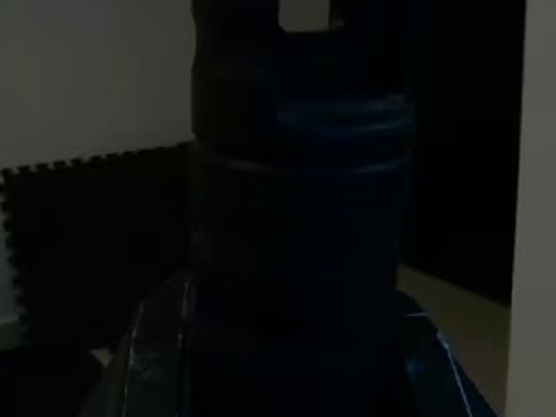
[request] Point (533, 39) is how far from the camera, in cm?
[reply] 96.8
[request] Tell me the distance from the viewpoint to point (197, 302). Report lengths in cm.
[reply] 7.7
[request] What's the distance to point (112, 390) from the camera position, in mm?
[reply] 74
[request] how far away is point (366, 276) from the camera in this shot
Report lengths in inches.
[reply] 2.8
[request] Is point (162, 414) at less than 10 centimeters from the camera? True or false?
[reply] true
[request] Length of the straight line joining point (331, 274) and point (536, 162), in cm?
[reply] 99.2
